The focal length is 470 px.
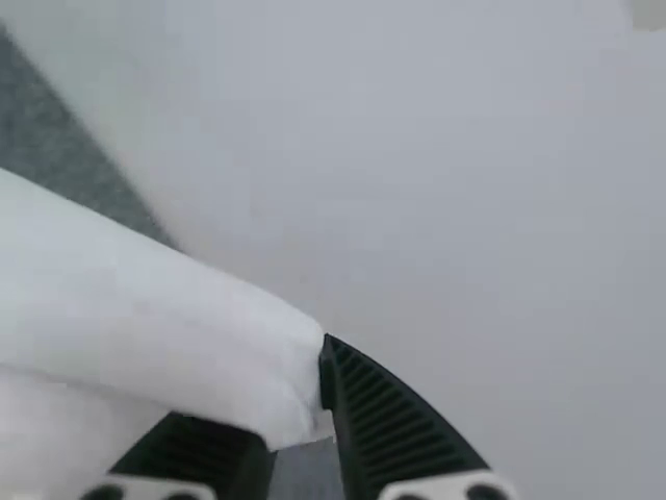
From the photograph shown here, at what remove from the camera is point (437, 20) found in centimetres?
24.4

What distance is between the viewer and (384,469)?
83 millimetres

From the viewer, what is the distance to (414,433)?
0.295ft

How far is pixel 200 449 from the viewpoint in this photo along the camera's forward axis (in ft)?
0.28

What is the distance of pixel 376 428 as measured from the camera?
92 mm

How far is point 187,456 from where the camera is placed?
8.3 cm

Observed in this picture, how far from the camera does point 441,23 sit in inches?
9.62

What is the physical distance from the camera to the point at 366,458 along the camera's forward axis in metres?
0.09

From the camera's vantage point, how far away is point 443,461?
3.29 inches
